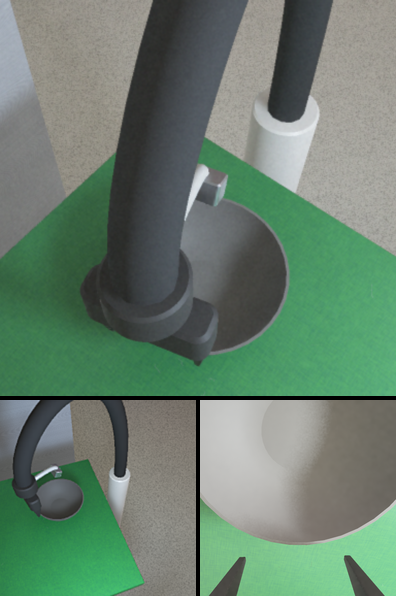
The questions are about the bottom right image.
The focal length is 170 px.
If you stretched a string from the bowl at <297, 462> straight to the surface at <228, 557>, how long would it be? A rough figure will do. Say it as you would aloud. Sixteen centimetres
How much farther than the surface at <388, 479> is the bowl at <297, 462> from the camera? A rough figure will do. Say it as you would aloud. Three centimetres
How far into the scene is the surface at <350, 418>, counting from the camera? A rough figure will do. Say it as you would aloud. Sixteen centimetres
